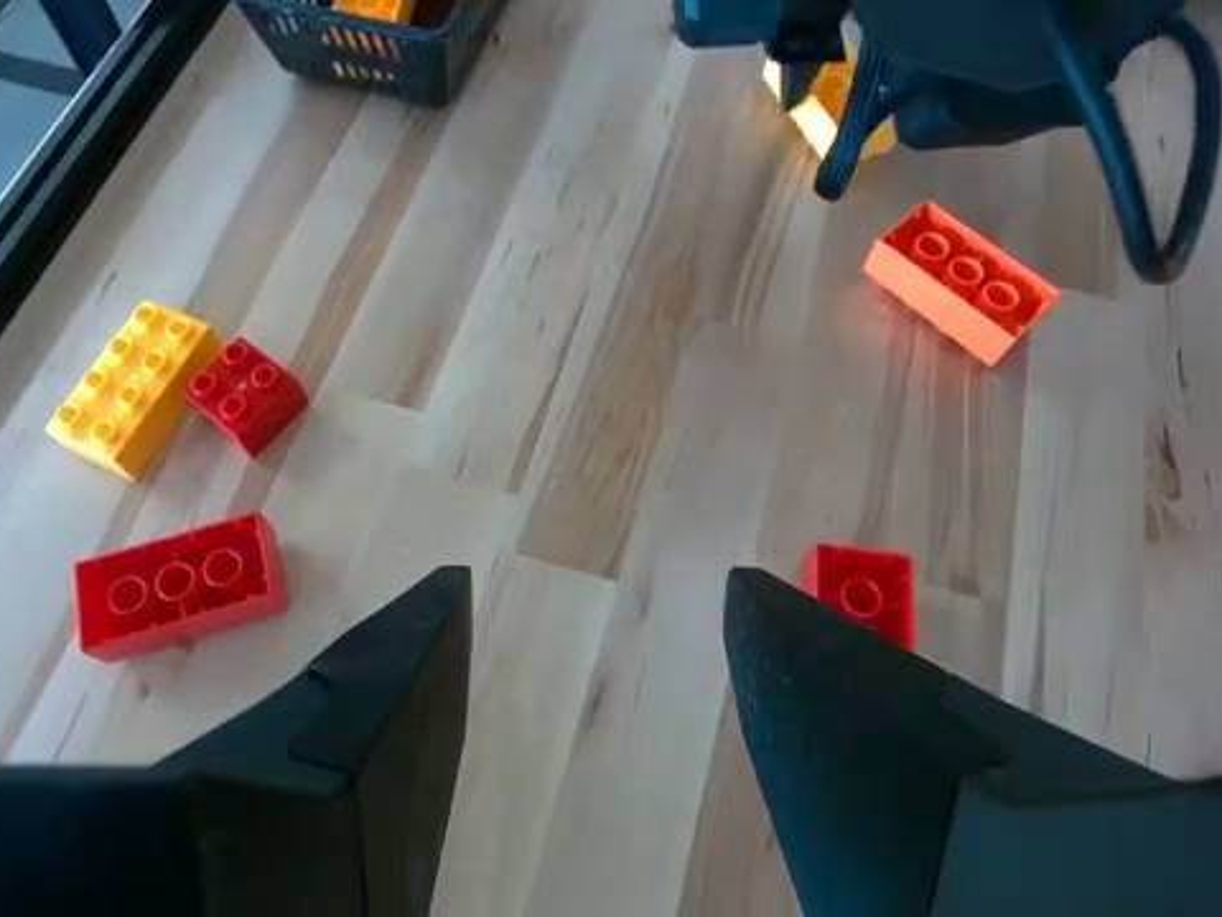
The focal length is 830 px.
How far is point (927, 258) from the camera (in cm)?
32.4
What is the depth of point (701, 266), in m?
0.353
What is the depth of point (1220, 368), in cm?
32.4
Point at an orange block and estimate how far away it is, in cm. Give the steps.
Pixel: (935, 266)
Opposite edges: (892, 230), (1024, 329)
Apparent span = √((1024 − 892)² + (329 − 230)²) = 165 px
Real span ≈ 6.4 cm
Depth = focal length × real span ÷ apparent span = 830 × 6.4 ÷ 165 = 32.2 cm
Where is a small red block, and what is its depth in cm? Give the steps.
Pixel: (245, 393)
Opposite edges: (211, 359), (281, 429)
Apparent span = √((281 − 211)² + (429 − 359)²) = 99 px
Real span ≈ 3.8 cm
Depth = focal length × real span ÷ apparent span = 830 × 3.8 ÷ 99 = 31.9 cm
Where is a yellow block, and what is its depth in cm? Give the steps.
Pixel: (115, 419)
Opposite edges: (89, 457), (189, 316)
Apparent span = √((189 − 89)² + (457 − 316)²) = 173 px
Real span ≈ 6.5 cm
Depth = focal length × real span ÷ apparent span = 830 × 6.5 ÷ 173 = 31.2 cm
